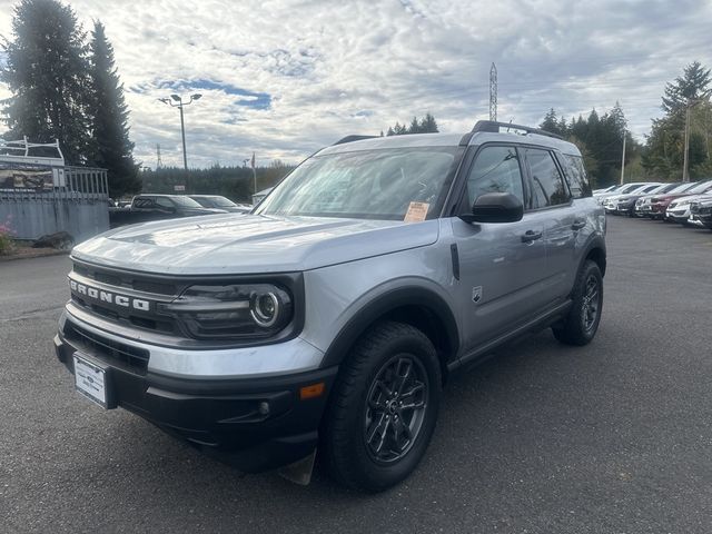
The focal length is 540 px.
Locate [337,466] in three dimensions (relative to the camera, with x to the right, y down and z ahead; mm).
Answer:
(-84, 909, 2459)

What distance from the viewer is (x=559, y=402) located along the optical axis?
150 inches

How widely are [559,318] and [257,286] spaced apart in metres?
3.13

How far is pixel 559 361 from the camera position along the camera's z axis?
4691mm

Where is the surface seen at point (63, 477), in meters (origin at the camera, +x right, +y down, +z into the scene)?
(-1.55, 1.12, 2.86)

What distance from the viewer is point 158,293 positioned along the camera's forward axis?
7.66 ft

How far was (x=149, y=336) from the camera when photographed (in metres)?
2.34

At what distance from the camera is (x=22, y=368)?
14.8 ft

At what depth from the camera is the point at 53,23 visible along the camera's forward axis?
32.7 m

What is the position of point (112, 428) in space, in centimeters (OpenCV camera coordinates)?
(-153, 102, 341)

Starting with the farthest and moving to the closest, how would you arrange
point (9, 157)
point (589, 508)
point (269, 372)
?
1. point (9, 157)
2. point (589, 508)
3. point (269, 372)

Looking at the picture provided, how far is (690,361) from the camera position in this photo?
463 centimetres

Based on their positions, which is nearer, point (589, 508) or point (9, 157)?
point (589, 508)

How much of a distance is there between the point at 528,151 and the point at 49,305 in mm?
6288

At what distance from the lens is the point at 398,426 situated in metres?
2.78

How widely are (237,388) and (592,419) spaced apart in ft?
8.15

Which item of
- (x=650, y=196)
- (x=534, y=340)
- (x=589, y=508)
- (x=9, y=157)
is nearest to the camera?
(x=589, y=508)

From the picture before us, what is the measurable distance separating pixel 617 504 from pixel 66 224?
54.8 feet

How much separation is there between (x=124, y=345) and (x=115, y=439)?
119cm

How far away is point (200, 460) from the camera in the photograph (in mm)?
3031

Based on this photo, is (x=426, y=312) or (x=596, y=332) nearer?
(x=426, y=312)

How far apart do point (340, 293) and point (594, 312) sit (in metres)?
3.72

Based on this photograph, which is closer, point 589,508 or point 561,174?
point 589,508
